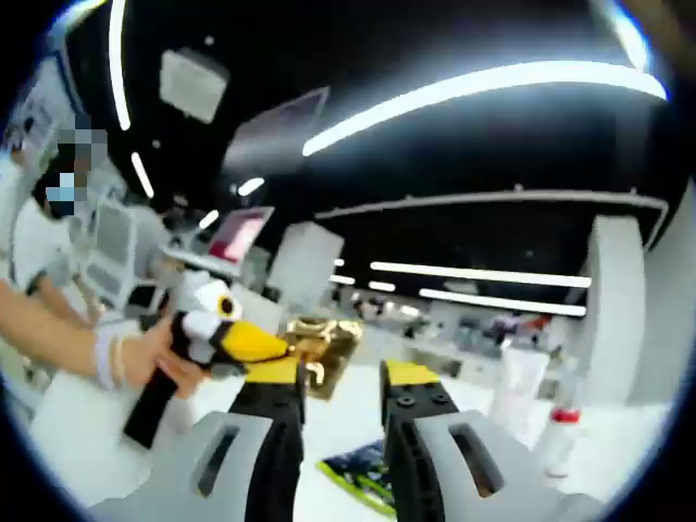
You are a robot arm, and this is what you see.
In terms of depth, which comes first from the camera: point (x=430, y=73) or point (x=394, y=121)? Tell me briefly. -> That's point (x=430, y=73).
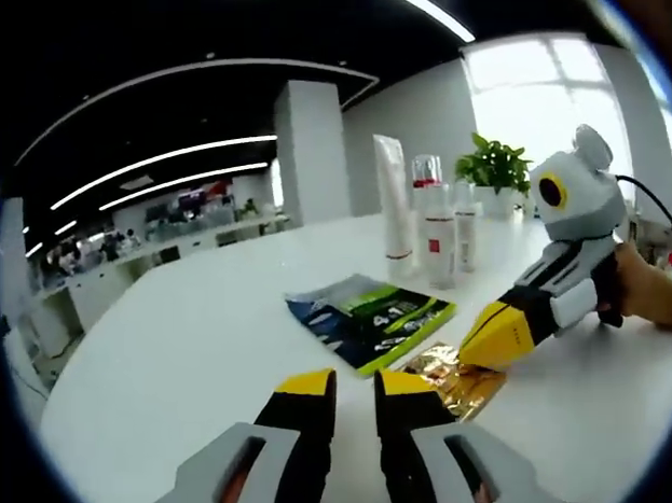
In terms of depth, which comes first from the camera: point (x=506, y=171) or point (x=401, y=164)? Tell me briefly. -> That's point (x=401, y=164).
